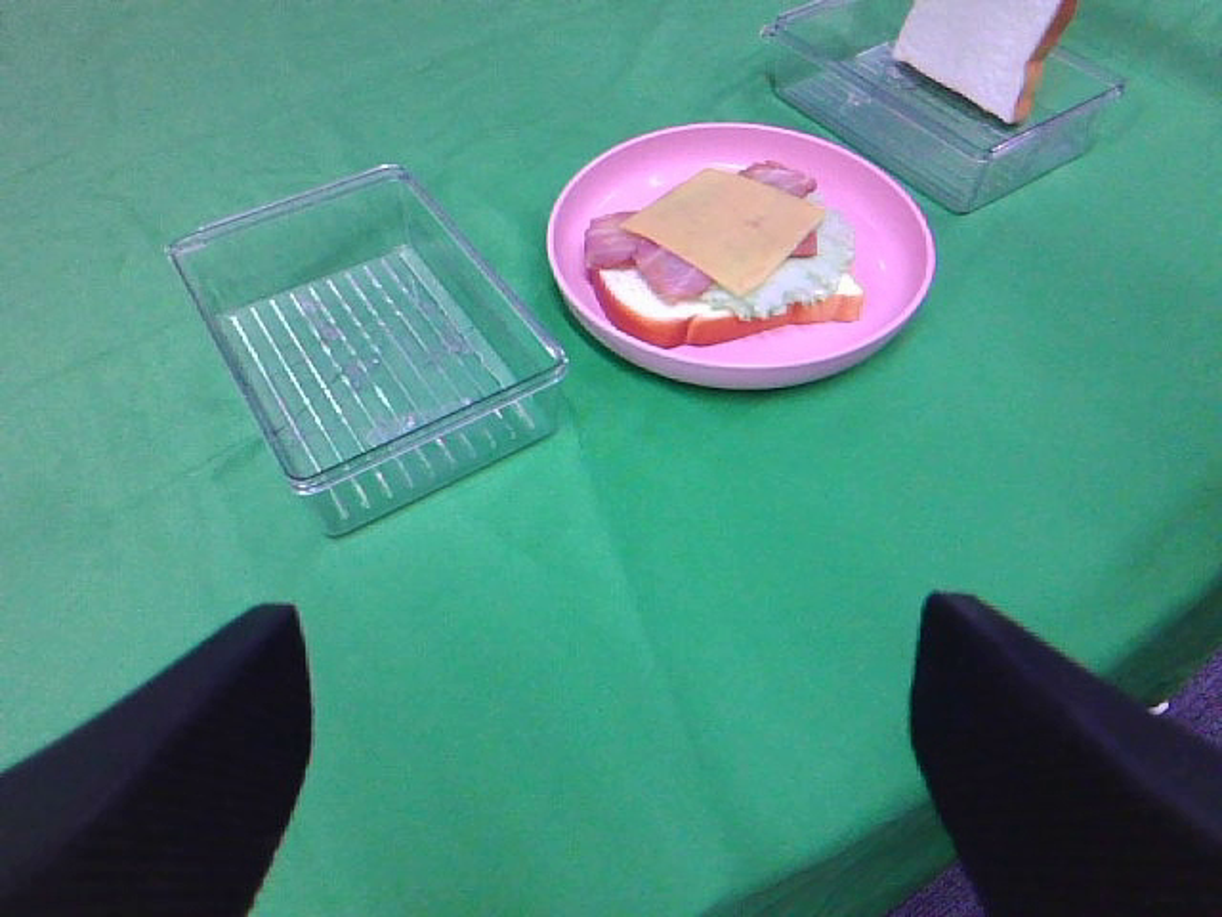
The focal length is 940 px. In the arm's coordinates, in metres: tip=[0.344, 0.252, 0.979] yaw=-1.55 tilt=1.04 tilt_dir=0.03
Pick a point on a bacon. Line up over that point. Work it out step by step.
Bacon: at (608, 243)
Where the gripper would land: below the image
Gap right in the image ≈ 0.004 m
Gap up in the image ≈ 0.352 m
Image right, in the arm's axes = (cos(yaw), sin(yaw)) = (cos(-1.55), sin(-1.55)) = (0.021, -1.000)
Image up, in the arm's axes = (-sin(yaw), cos(yaw)) = (1.000, 0.021)
Move = gap right × image right + gap up × image up = 0.004 × (0.021, -1.000) + 0.352 × (1.000, 0.021) = (0.352, 0.003) m
New position = tip + move = (0.344, 0.252) + (0.352, 0.003) = (0.696, 0.255) m
Distance to move = √(0.352² + 0.003²) = 0.352 m
Lined up already (within 0.02 m)? 0.352 ≥ 0.02, so no
